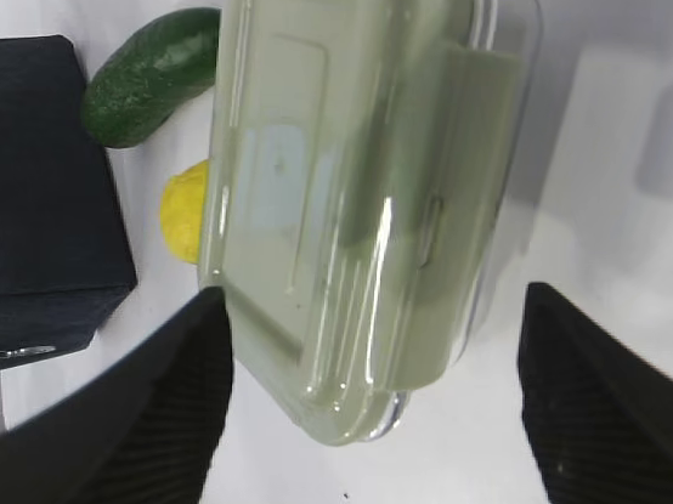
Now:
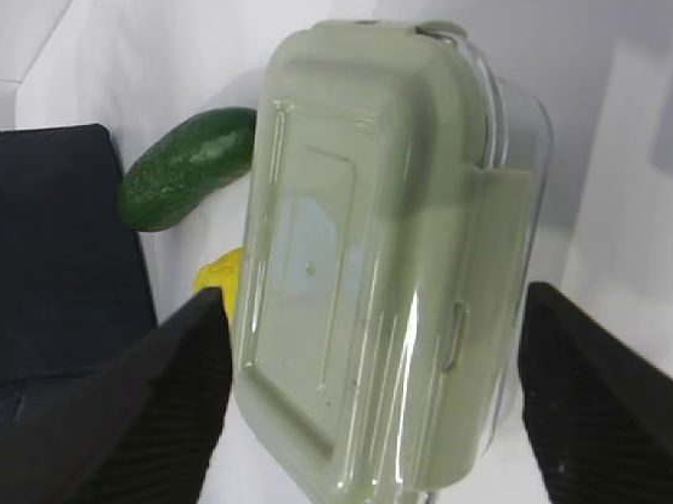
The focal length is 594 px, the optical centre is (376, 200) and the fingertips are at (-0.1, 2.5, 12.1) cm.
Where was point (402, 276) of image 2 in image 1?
[376, 168]
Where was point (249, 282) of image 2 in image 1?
[216, 186]
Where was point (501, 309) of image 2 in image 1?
[480, 206]
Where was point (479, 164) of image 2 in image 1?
[462, 43]
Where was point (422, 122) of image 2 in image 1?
out of view
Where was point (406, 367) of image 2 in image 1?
[378, 263]
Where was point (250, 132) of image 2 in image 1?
[217, 31]
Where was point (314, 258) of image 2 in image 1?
[283, 154]
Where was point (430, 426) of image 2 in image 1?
[403, 327]
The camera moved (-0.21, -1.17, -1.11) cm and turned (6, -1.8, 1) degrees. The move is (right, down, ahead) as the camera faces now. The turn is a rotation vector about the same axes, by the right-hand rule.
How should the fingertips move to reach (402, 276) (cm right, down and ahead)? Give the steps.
Same point in image 1: (376, 168)
Lens distortion: small
Corrected for the turn = (376, 168) rotated by (-6, 1.8, -1) degrees = (395, 230)
Disparity in y = 230 − 276 = -46 px
Pixels from centre = 230 − 200 = 30 px
Depth = (focal length × move down − pixels from centre × move ahead) ÷ disparity = (594 × (-1.17) − 30 × (-1.11)) ÷ (-46) = (-694.98 − (-33.3)) ÷ (-46) = -661.68 ÷ (-46) = 14.4 cm
Right of the camera = (x − centre x) × depth ÷ focal length = (402 − 376) × 14.4 ÷ 594 = 0.6 cm
Down from the camera = (y − centre y) × depth ÷ focal length = (276 − 200) × 14.4 ÷ 594 = 1.8 cm
From the fingertips = (right, down, depth) − fingertips = (0.6, 1.8, 14.4) − (-0.1, 2.5, 12.1) = (0.7, -0.7, 2.3) cm
Between the fingers? no
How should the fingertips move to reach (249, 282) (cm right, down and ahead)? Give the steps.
Same point in image 1: (216, 186)
Lens distortion: small
Corrected for the turn = (216, 186) rotated by (-6, 1.8, -1) degrees = (236, 251)
Disparity in y = 251 − 282 = -31 px
Pixels from centre = 251 − 200 = 51 px
Depth = (focal length × move down − pixels from centre × move ahead) ÷ disparity = (594 × (-1.17) − 51 × (-1.11)) ÷ (-31) = (-694.98 − (-56.61)) ÷ (-31) = -638.37 ÷ (-31) = 20.6 cm
Right of the camera = (x − centre x) × depth ÷ focal length = (249 − 376) × 20.6 ÷ 594 = -4.4 cm
Down from the camera = (y − centre y) × depth ÷ focal length = (282 − 200) × 20.6 ÷ 594 = 2.8 cm
From the fingertips = (right, down, depth) − fingertips = (-4.4, 2.8, 20.6) − (-0.1, 2.5, 12.1) = (-4.3, 0.3, 8.5) cm
Between the fingers? no
